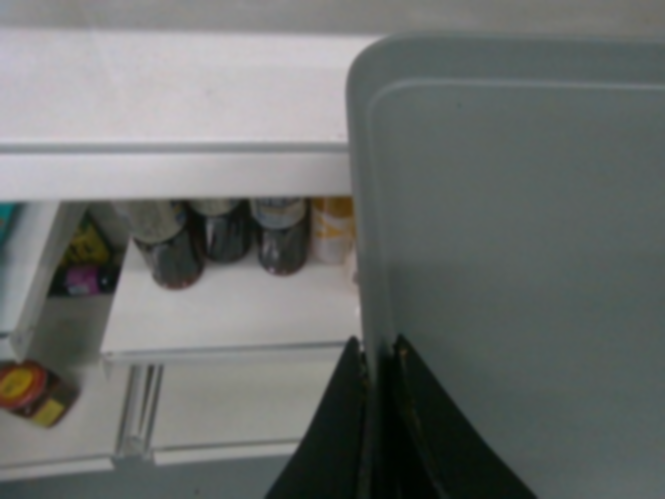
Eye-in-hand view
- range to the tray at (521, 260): 0.120 metres.
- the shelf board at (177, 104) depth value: 0.254 metres.
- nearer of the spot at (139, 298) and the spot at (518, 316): The spot at (518, 316).
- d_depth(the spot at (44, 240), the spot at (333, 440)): 0.420 metres.
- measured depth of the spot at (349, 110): 0.138 metres.
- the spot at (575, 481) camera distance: 0.091 metres.
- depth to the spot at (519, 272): 0.118 metres.
